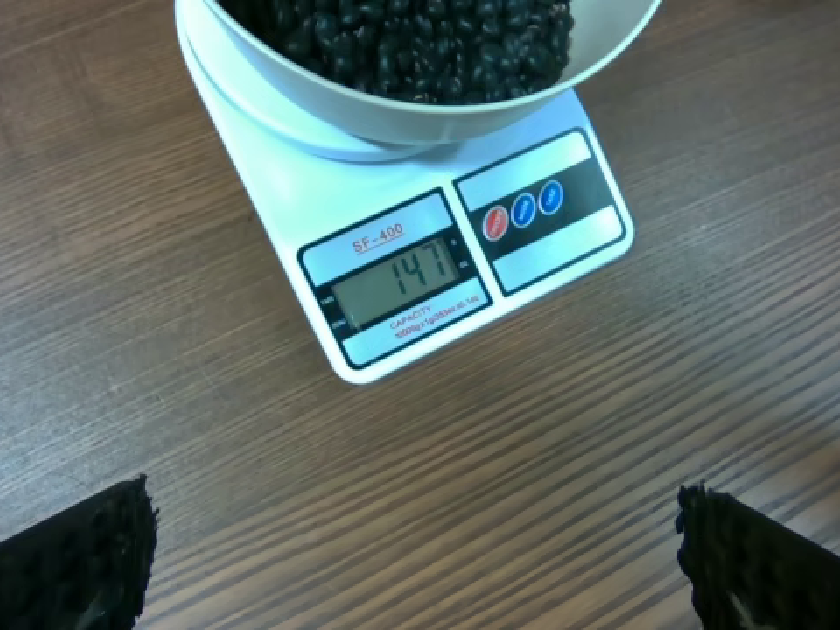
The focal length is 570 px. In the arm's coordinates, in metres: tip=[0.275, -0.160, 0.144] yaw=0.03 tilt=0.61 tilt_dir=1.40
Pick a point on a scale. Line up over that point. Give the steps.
Scale: at (473, 247)
Spot straight below the gripper: (377, 441)
Offset right in the picture ≈ 0.039 m
Offset up in the picture ≈ 0.084 m
Picture right, in the arm's axes = (cos(yaw), sin(yaw)) = (cos(0.03), sin(0.03)) = (1.000, 0.030)
Picture up, in the arm's axes = (-sin(yaw), cos(yaw)) = (-0.030, 1.000)
Move = offset right × picture right + offset up × picture up = 0.039 × (1.000, 0.030) + 0.084 × (-0.030, 1.000) = (0.036, 0.085) m
New position = tip + move = (0.275, -0.160) + (0.036, 0.085) = (0.311, -0.075) m
Distance to move = √(0.036² + 0.085²) = 0.092 m
Lined up already (within 0.02 m)? 0.092 ≥ 0.02, so no
